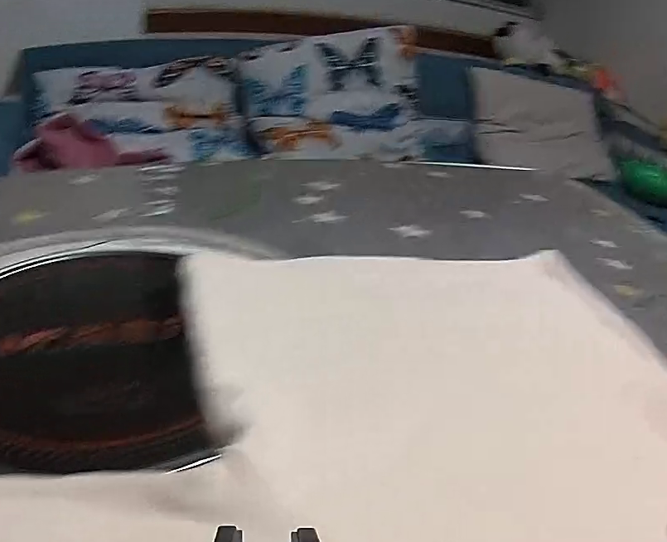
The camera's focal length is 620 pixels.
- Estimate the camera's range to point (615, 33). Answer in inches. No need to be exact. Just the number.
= 100
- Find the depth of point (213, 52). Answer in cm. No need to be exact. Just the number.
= 187
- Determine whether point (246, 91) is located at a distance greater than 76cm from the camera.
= Yes.
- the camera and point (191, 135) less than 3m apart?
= Yes.
